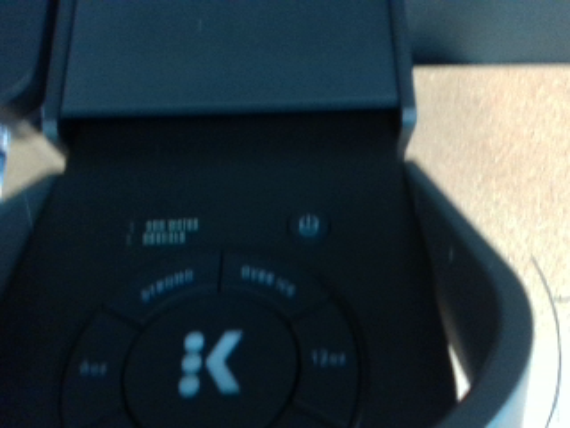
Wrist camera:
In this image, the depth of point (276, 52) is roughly 18 centimetres.
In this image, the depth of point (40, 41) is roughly 19 centimetres.
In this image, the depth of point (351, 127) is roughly 18 centimetres.
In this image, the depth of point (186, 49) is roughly 18 centimetres.
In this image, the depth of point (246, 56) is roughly 18 centimetres.
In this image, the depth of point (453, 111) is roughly 51 centimetres.
